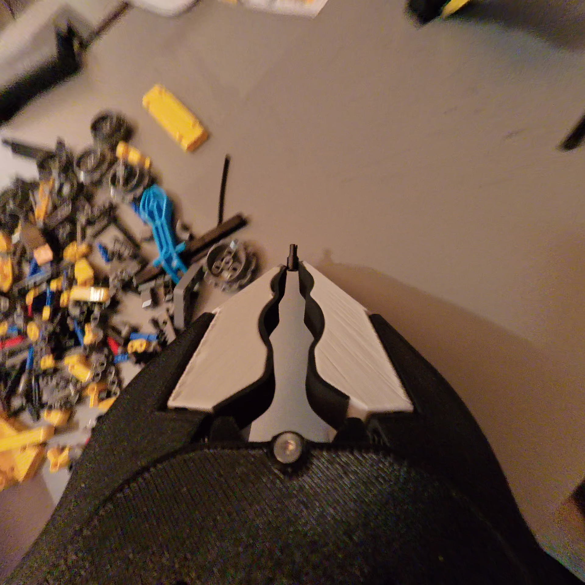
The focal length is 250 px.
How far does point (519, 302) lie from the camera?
0.472 ft

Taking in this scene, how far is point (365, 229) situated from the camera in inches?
6.85

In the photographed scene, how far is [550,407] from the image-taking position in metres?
0.13

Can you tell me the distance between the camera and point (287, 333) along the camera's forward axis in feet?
0.55

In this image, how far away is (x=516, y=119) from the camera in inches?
6.67

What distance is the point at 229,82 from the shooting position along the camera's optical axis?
0.24 metres

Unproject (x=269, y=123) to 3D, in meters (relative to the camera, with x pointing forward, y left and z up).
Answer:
(0.214, 0.020, 0.147)

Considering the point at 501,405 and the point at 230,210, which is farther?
the point at 230,210

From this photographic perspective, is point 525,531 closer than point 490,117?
Yes

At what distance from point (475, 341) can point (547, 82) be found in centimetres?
19.1

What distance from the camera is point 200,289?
19.0 centimetres

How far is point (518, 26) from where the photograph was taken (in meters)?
0.18

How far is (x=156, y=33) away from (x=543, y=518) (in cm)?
51.1

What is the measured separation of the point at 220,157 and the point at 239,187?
38 mm

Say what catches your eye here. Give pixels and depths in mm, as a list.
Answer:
- thin black rod (223, 188): 206 mm
- grey wheel (229, 264): 176 mm
- yellow panel (174, 117): 228 mm
- grey table (380, 158): 185 mm
- small black pin (292, 257): 147 mm

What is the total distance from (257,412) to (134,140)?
294mm

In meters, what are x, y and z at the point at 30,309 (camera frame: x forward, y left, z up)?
(0.209, 0.223, -0.015)

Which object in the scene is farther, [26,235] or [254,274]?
[26,235]
